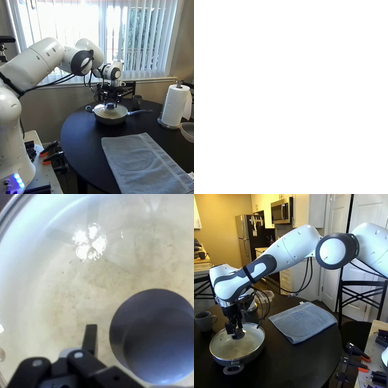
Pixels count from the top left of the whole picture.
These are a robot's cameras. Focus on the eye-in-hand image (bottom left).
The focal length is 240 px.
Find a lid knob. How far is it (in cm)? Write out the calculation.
Location: (163, 346)
Endpoints: (131, 370), (186, 300)
Apparent size = sqrt((186 - 131)**2 + (370 - 300)**2) = 89 px
Physical size ~ 6.1 cm
Distance from the camera = focal length * physical size / apparent size = 240 * 6.1 / 89 = 16.4 cm
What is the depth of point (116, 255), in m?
0.25
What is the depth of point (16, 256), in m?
0.21
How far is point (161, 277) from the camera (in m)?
0.26
